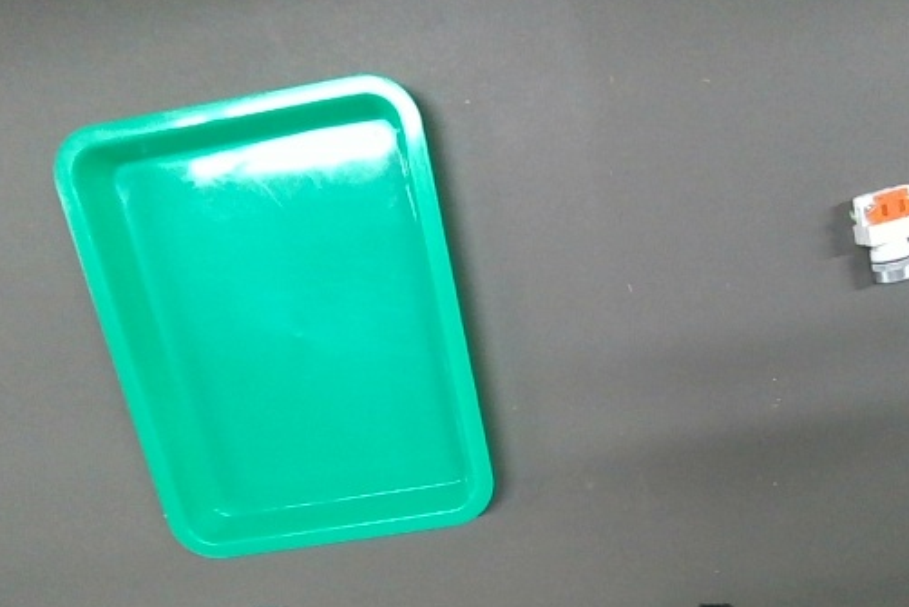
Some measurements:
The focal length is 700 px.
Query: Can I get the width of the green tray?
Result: 26 cm.
